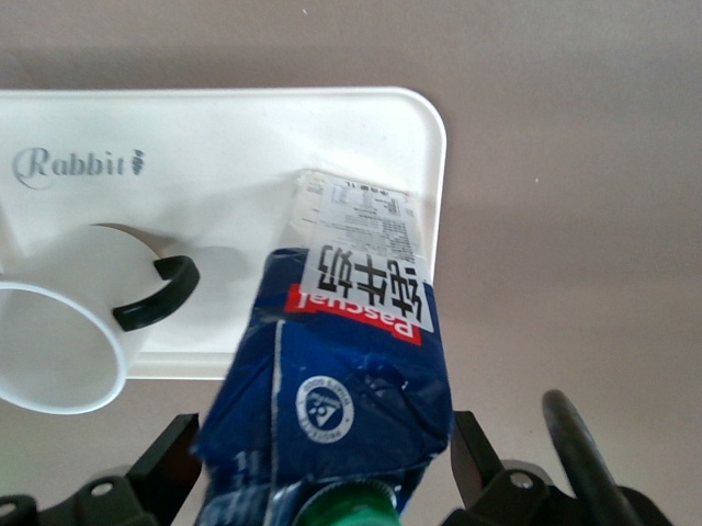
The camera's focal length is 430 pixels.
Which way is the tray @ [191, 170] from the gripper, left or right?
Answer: My answer: left.
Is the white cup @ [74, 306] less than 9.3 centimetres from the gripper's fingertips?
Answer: no
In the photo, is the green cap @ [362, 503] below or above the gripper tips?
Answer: In the photo, the green cap @ [362, 503] is below the gripper tips.
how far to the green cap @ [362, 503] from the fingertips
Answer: The gap is 6.1 centimetres.
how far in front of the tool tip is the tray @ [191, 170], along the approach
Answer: Something like 12.0 centimetres.
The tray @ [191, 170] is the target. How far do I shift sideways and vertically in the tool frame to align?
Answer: Shift 9.2 centimetres to the left and 10.7 centimetres up.
